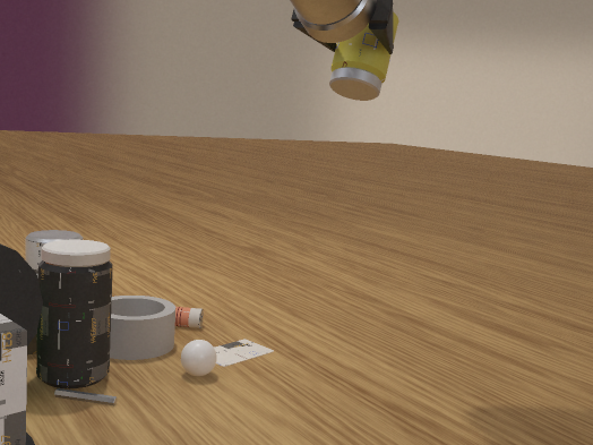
depth from camera for the spot at pixel x=22, y=336
No need to be exact. Tell me briefly. Estimated at 0.38 m.
is the spot at pixel x=14, y=438 further away than 0.8 m from cam no
Say which is more distant from the camera: the spot at pixel x=293, y=194 or the ball located at x=198, y=358. Answer in a sentence. The spot at pixel x=293, y=194, it's more distant.
Does the spot at pixel x=307, y=364 or the jar located at x=75, y=314 sit farther from the camera? Answer in a sentence. The spot at pixel x=307, y=364 is further.
From the camera, how far is the card located at x=239, y=352? No need to be exact. Tell me briefly. Roughly 0.86 m from the viewpoint.
Please compute the straight-line distance between the card located at x=239, y=352 and the spot at pixel x=22, y=336. No need to be exact. Answer in a sentence. It comes to 0.49 m.
